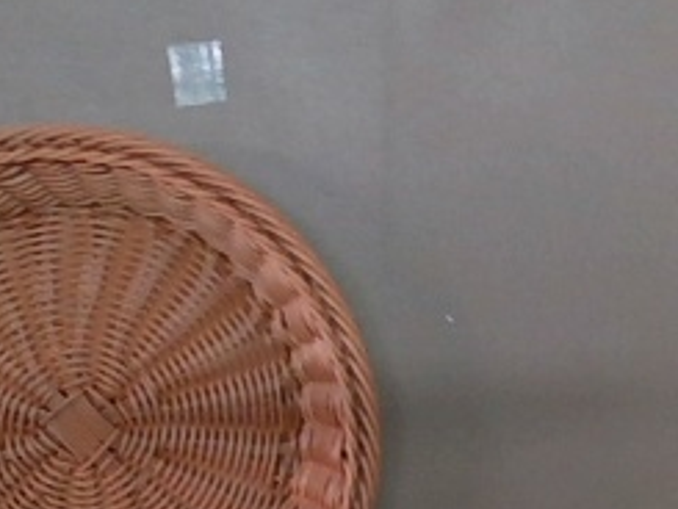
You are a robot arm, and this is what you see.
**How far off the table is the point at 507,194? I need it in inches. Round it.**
It's 0 in up.

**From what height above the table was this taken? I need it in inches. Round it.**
The camera is at 22 in.

